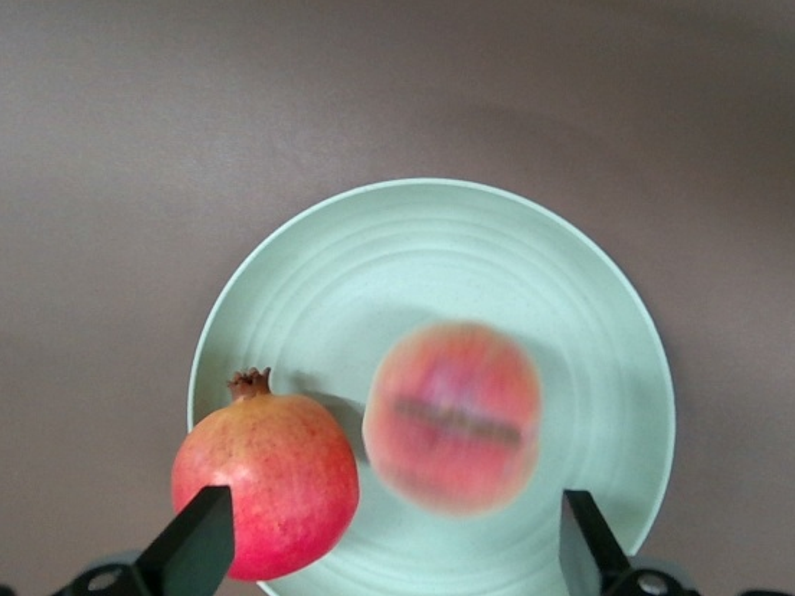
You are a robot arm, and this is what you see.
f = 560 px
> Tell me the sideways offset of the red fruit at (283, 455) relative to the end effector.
left: 5.0cm
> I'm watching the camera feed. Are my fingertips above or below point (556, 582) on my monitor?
above
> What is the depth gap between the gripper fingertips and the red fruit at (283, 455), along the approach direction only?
5.6cm
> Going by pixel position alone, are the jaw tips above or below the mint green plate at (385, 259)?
below
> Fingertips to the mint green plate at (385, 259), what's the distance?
13.9cm
